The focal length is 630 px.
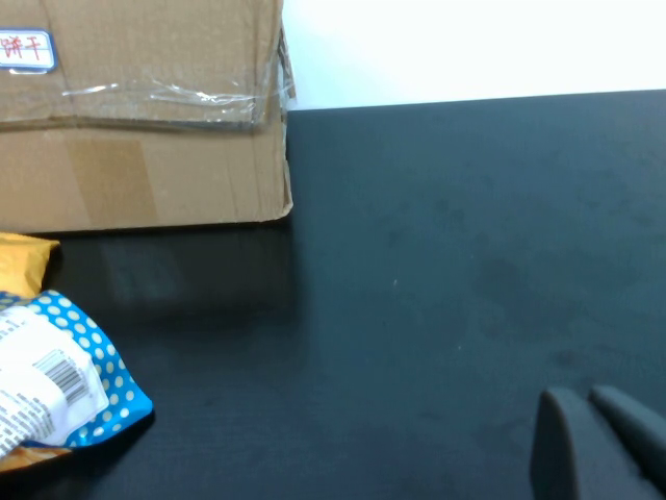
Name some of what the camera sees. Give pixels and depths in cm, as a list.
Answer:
- blue bag (53,381): 34.5 cm

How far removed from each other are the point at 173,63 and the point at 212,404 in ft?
0.721

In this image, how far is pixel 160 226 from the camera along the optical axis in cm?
51.6

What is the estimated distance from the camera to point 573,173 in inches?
22.59

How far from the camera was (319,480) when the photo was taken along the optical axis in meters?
0.345

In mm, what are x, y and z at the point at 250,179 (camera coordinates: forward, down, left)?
(488, -65, 63)

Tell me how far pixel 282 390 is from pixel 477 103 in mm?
418

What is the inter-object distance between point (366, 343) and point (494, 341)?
85 mm

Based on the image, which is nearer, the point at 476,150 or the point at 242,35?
the point at 242,35

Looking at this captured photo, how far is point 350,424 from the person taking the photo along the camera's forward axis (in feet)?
1.221

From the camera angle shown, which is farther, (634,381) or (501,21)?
(501,21)

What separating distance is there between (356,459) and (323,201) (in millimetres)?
249

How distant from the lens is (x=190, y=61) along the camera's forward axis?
412mm

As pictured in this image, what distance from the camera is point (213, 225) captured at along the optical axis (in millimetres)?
518

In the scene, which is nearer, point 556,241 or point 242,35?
point 242,35

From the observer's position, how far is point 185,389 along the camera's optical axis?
0.391m

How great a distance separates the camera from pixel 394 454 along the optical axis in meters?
0.357

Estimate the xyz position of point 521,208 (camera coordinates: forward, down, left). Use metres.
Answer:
(0.535, -0.046, -0.161)
